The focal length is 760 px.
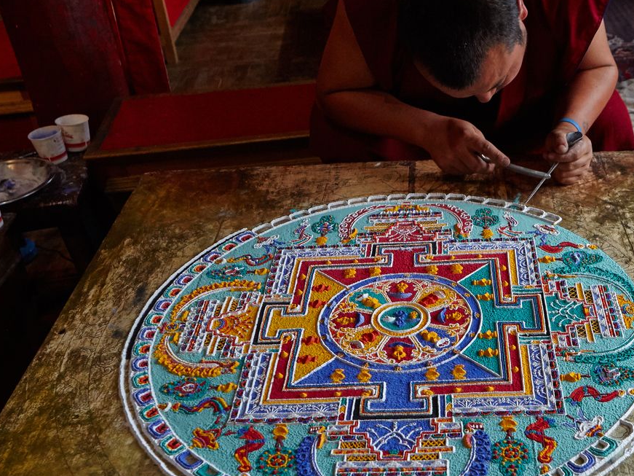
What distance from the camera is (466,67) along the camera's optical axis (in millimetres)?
1456

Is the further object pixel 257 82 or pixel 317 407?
pixel 257 82

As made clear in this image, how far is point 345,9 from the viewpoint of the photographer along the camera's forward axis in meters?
1.97

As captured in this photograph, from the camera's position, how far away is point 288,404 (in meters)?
1.20

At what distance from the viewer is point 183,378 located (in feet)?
4.19

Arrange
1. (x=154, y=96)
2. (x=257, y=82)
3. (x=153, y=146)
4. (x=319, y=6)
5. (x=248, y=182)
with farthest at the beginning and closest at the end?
(x=319, y=6), (x=257, y=82), (x=154, y=96), (x=153, y=146), (x=248, y=182)

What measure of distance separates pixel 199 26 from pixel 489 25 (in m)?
4.45

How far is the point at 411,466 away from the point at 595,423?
28 centimetres

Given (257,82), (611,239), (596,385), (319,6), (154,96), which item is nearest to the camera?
(596,385)

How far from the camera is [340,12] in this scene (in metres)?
2.02

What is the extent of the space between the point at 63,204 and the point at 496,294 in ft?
4.54

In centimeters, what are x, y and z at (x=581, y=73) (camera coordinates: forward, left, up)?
(194, -67, 41)

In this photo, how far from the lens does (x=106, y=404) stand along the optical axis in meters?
1.24

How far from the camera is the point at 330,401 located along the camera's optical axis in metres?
1.20

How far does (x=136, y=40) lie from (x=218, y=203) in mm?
1670

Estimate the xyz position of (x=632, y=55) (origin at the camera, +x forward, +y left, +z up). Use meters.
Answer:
(4.09, -1.68, 0.97)

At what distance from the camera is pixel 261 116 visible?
9.00 feet

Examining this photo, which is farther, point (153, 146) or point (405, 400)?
point (153, 146)

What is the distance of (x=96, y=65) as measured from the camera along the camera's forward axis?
2861 millimetres

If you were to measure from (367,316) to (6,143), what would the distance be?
2672 mm

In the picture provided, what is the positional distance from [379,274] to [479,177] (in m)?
0.46

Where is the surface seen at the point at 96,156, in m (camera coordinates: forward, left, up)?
(2.44, 0.72, 0.27)

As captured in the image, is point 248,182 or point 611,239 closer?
point 611,239
